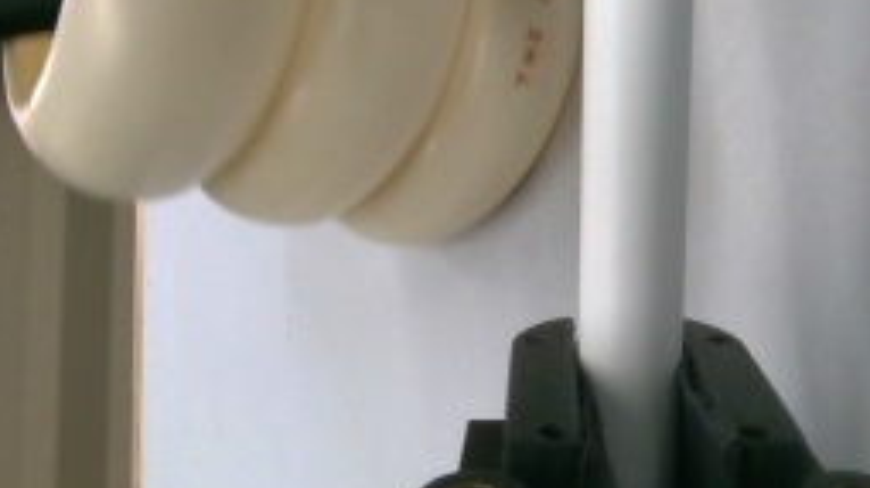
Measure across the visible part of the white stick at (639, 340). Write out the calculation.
Physical span ~ 1.2 cm
Opposite edges: (578, 339), (680, 342)
Span in pixels = sqrt((680 - 578)**2 + (342 - 339)**2) = 102 px
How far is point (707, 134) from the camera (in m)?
0.147
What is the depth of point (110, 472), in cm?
135.9
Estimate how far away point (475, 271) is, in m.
0.197
